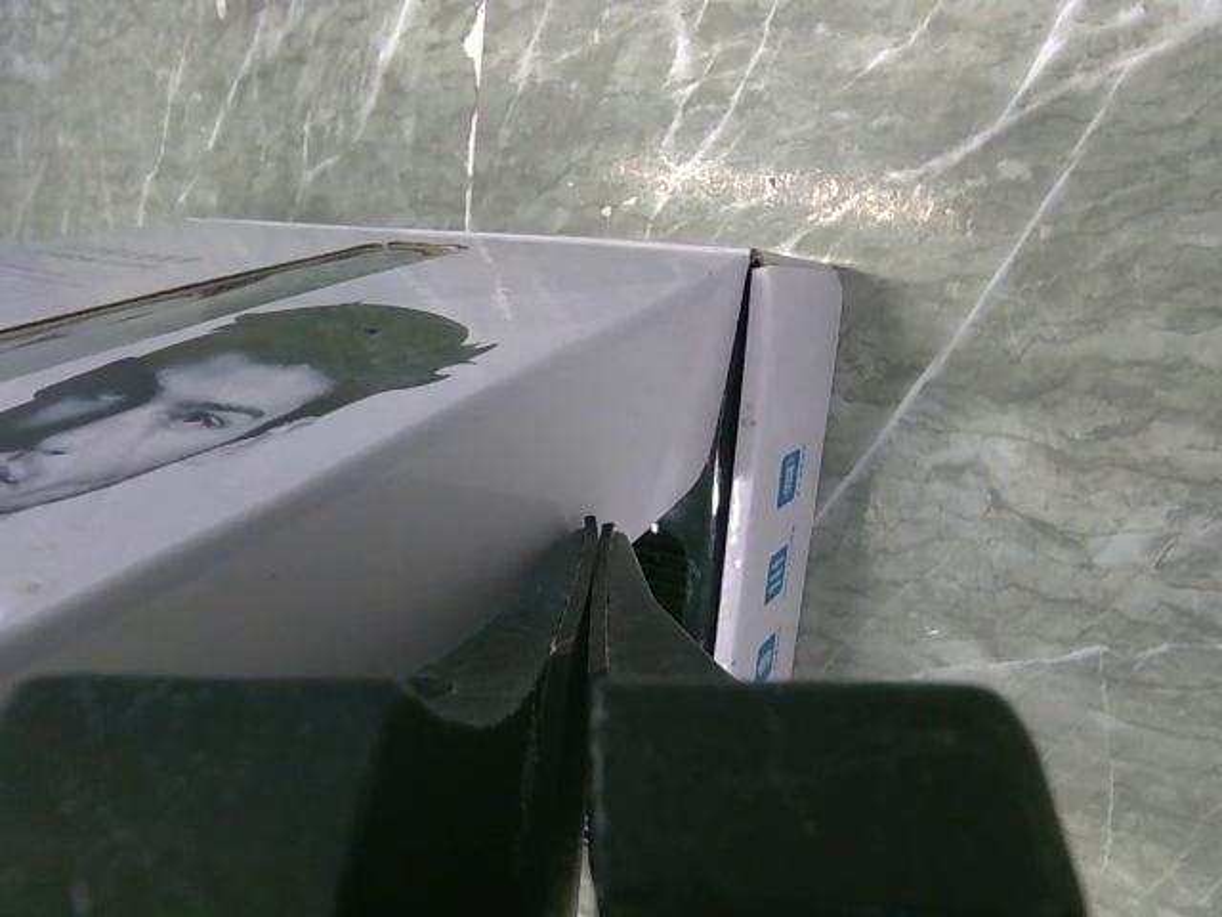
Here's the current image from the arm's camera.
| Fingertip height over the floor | 118mm. |
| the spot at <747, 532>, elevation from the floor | 61mm. |
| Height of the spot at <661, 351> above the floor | 88mm. |
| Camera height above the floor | 234mm. |
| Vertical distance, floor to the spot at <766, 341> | 60mm. |
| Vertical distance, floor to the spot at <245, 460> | 175mm. |
